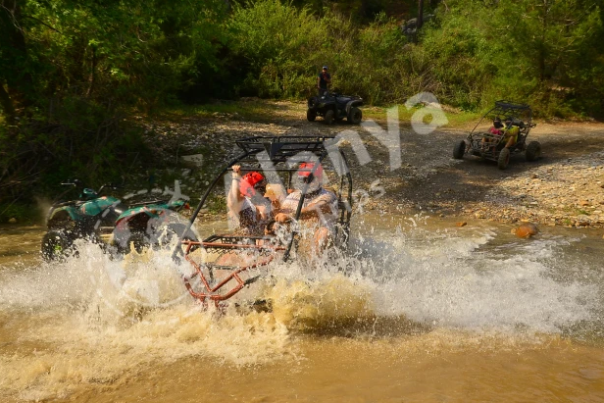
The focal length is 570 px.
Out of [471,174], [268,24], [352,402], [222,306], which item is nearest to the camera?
[352,402]

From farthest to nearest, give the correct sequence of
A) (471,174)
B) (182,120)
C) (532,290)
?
(182,120) > (471,174) > (532,290)

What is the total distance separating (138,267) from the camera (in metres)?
6.39

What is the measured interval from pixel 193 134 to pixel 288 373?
10.4 meters

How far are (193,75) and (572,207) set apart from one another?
13.5m

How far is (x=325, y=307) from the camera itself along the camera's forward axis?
19.9ft

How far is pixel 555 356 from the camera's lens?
18.1 feet

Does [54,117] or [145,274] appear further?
[54,117]

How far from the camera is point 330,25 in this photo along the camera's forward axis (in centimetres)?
2566

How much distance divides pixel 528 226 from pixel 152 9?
8.10 metres

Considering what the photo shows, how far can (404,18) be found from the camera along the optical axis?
119 ft

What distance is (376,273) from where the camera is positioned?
23.9 feet

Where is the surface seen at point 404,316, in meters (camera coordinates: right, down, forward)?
(1.13, 1.27, 6.37)

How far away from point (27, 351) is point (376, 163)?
33.4ft

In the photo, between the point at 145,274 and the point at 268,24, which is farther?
the point at 268,24

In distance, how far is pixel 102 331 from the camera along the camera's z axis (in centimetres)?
574

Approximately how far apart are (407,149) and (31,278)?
10861 mm

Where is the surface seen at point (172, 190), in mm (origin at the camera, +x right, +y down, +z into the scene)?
(-2716, -225, 11708)

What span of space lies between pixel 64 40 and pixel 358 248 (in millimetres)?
7950

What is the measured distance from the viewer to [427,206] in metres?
11.5

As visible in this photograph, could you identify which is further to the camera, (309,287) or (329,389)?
(309,287)

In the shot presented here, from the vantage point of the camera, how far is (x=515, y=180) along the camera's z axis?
42.4 feet

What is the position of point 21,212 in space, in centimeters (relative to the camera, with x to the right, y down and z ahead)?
(-518, 20, 1017)
